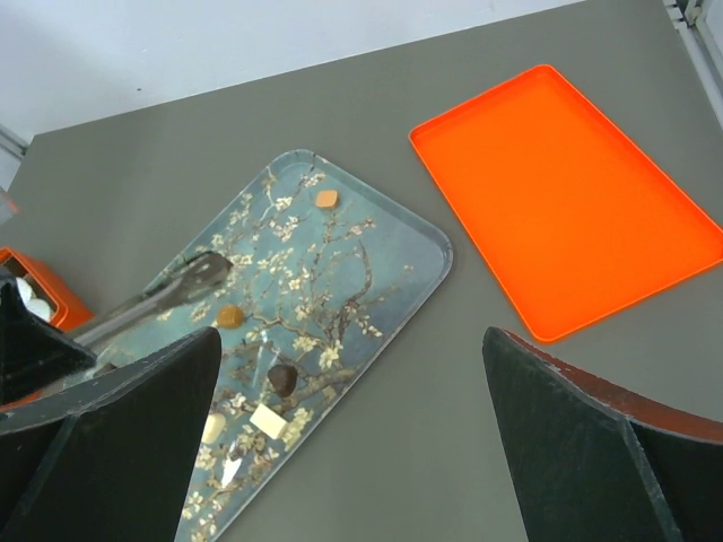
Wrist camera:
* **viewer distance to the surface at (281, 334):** 505 millimetres.
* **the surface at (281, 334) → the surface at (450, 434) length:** 213 millimetres.
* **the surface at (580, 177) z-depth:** 490 millimetres.
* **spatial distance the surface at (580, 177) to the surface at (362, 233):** 254 millimetres.
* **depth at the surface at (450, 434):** 412 millimetres.
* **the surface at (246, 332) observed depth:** 519 millimetres.
